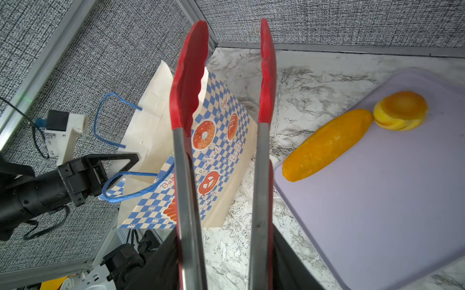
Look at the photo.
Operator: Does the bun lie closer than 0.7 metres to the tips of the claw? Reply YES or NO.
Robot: YES
